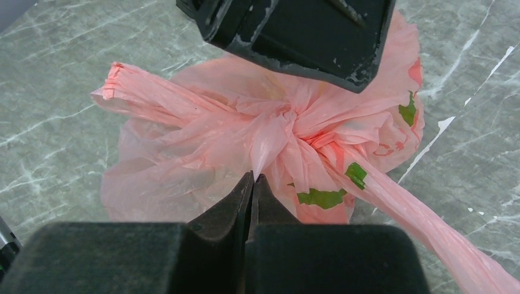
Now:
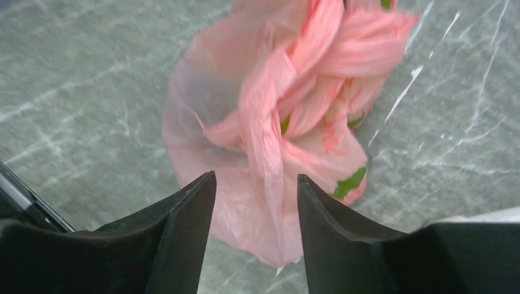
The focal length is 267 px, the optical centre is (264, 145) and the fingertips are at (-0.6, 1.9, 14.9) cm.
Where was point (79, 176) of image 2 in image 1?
[55, 218]
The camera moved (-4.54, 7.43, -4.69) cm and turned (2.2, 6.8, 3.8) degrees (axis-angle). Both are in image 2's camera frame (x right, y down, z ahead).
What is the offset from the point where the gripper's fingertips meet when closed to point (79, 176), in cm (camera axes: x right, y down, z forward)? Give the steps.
In image 1: (55, 218)
Lens distortion: small
With the camera's turn undone = (55, 218) rotated by (-2.2, -6.8, -3.8) degrees = (2, 255)
Shift in y = 255 - 176 = 79 px
Pixels from centre = 255 - 145 = 110 px
Depth = (focal length * move down - pixels from centre * move ahead) / shift = (267 * 7.43 - 110 * (-4.69)) / 79 = (1983.81 - (-515.9)) / 79 = 2499.71 / 79 = 31.6 cm
Right of the camera ≈ -22.2 cm
Down from the camera ≈ 3.6 cm
From the fingertips = (right, down, depth) - fingertips = (-22.2, 3.6, 31.6) - (-0.6, 1.9, 14.9) = (-21.6, 1.7, 16.7) cm
Between the fingers? no
